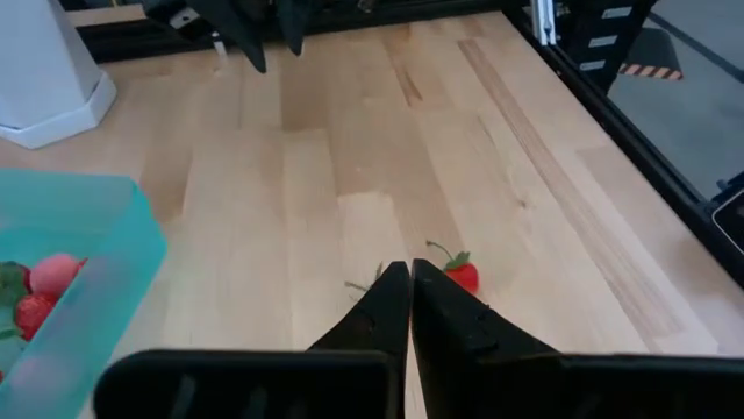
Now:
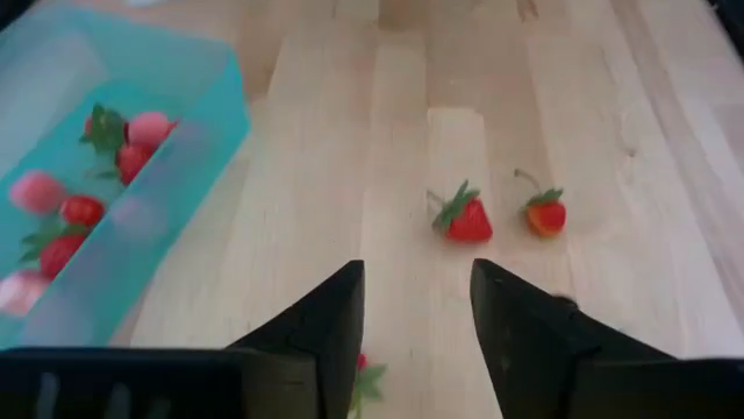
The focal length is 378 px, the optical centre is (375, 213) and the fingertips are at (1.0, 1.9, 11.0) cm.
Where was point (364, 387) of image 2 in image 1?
out of view
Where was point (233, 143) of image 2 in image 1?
[151, 268]
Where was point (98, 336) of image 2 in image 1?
out of view
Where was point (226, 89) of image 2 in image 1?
[133, 219]
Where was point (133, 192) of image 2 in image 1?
[35, 348]
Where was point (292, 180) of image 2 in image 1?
[216, 291]
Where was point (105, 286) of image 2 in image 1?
out of view
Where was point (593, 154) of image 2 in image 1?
[491, 211]
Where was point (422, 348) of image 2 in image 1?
out of view
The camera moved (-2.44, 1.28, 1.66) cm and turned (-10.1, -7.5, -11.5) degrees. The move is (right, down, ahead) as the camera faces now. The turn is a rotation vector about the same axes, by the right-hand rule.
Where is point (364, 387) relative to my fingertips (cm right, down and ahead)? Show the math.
Match in image 1: out of view, so can't triangulate
Depth by eye ≈ 20.8 cm
Right of the camera = (x − centre x) × depth ÷ focal length = (364 − 375) × 20.8 ÷ 378 = -0.6 cm
Down from the camera = (y − centre y) × depth ÷ focal length = (387 − 213) × 20.8 ÷ 378 = 9.6 cm
Offset = (right, down, depth) − fingertips = (-0.6, 9.6, 20.8) − (1.0, 1.9, 11.0) = (-1.6, 7.7, 9.8) cm
Between the fingers? no
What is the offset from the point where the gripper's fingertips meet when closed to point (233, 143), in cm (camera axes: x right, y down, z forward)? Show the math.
Match in image 1: (151, 268)
Lens distortion: small, but the parallax is too slight for a reliable depth
Depth by eye ≈ 30.1 cm
Right of the camera = (x − centre x) × depth ÷ focal length = (233 − 375) × 30.1 ÷ 378 = -11.3 cm
Down from the camera = (y − centre y) × depth ÷ focal length = (143 − 213) × 30.1 ÷ 378 = -5.6 cm
Offset = (right, down, depth) − fingertips = (-11.3, -5.6, 30.1) − (1.0, 1.9, 11.0) = (-12.3, -7.5, 19.1) cm
Between the fingers? no
